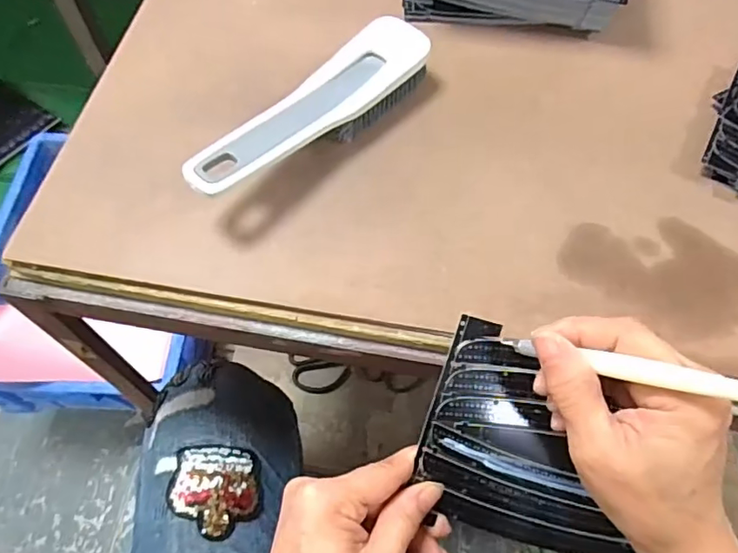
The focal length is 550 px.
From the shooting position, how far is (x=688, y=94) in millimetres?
412

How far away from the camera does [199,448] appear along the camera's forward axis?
48.0 cm

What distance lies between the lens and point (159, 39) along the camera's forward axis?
15.92 inches

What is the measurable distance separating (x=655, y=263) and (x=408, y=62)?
208mm

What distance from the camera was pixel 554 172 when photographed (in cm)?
36.6

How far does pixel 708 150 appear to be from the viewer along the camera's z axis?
376 millimetres

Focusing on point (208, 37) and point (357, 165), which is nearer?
point (357, 165)

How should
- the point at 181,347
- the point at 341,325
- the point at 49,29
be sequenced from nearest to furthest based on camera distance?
the point at 341,325 → the point at 181,347 → the point at 49,29

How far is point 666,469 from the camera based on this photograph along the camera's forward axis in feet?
0.722

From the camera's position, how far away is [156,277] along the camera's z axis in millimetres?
325

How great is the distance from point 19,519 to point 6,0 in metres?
1.216

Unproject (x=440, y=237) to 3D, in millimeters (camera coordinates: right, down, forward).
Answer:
(45, -24, 346)

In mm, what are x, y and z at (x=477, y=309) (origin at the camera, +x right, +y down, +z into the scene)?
(64, 20, 326)

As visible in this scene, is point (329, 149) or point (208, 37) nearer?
point (329, 149)

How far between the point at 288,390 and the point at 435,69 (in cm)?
54.8

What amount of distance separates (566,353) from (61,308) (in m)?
0.298

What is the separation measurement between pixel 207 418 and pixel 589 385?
1.174ft

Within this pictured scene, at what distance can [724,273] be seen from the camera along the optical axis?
0.341 meters

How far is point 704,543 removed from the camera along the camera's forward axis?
232 millimetres

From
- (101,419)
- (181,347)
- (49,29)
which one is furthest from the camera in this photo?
(49,29)

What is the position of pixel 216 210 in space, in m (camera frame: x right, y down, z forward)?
(-0.095, -0.041, 0.346)
